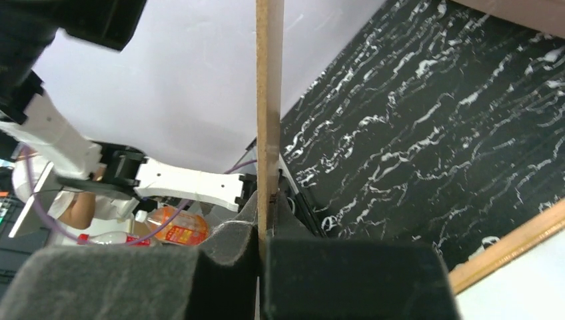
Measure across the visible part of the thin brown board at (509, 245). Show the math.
Actual span ≈ 2.5 cm
Edge pixels: (504, 237), (516, 256)
Span in pixels = √((516 - 504)² + (256 - 237)²) = 22 px
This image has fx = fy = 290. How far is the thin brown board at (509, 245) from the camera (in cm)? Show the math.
Depth = focal length × actual span / span in pixels = 290 × 2.5 / 22 = 33.0 cm
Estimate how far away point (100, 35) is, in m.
0.252
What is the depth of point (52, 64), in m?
0.612
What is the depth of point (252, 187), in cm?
55.6
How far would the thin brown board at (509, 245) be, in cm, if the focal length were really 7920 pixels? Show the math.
Depth = focal length × actual span / span in pixels = 7920 × 2.5 / 22 = 900.0 cm
